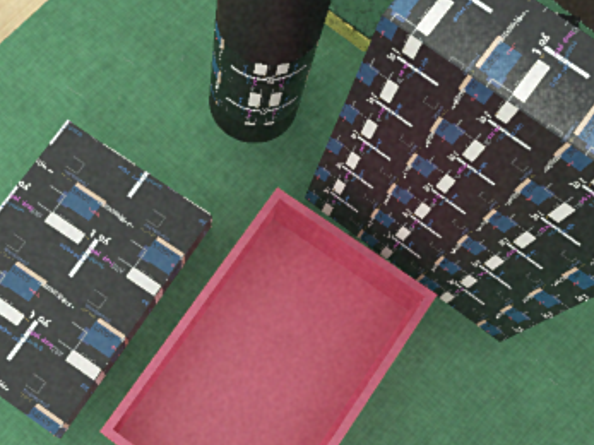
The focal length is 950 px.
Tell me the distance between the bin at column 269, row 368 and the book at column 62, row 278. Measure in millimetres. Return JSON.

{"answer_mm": 177}

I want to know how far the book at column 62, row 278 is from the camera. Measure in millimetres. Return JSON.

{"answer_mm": 719}

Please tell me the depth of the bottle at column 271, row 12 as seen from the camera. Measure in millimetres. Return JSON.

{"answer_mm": 609}

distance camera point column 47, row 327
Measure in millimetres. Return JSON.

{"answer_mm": 707}

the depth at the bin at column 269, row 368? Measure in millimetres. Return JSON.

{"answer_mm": 750}

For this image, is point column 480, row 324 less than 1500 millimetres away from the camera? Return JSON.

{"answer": true}

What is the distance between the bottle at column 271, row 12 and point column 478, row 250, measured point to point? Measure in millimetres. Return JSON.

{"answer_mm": 212}

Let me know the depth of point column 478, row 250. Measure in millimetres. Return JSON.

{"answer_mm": 663}

